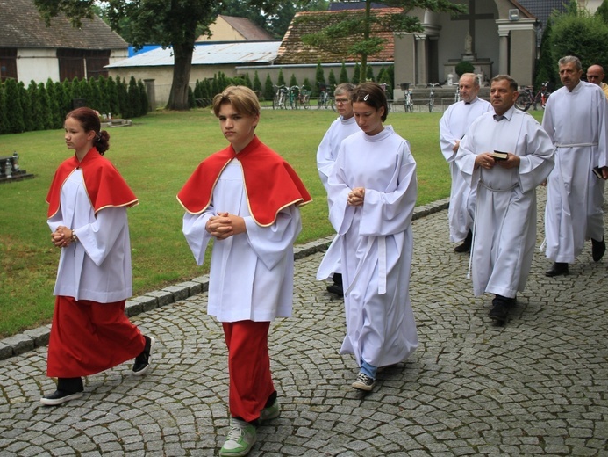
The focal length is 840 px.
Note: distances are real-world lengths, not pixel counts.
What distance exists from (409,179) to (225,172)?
158 cm

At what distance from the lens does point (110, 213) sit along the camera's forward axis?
19.1 feet

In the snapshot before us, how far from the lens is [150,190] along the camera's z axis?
15503mm

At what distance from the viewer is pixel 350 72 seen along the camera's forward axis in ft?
159

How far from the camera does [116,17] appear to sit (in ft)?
123

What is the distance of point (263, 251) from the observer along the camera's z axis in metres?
4.90

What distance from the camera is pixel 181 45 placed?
1533 inches

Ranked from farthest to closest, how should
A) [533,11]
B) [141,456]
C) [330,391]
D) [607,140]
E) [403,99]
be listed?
1. [533,11]
2. [403,99]
3. [607,140]
4. [330,391]
5. [141,456]

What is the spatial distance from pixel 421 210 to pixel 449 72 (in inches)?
1363

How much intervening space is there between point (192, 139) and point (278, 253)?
859 inches

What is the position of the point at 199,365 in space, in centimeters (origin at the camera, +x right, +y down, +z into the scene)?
(-80, 104, 640)

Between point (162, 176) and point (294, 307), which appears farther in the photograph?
point (162, 176)

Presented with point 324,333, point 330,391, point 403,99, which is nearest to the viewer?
point 330,391

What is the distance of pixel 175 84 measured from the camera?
135 feet

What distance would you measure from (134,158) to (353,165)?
1550 centimetres

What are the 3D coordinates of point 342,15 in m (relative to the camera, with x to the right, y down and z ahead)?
(1.08, -5.95, 23.46)

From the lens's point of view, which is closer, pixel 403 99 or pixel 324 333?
pixel 324 333

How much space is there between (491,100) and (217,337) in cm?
329

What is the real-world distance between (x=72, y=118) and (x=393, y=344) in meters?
2.76

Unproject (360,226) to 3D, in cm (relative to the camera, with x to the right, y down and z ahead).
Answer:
(40, -2, 600)

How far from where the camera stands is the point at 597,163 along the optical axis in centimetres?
954

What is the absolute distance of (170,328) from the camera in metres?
7.44

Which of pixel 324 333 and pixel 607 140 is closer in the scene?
pixel 324 333
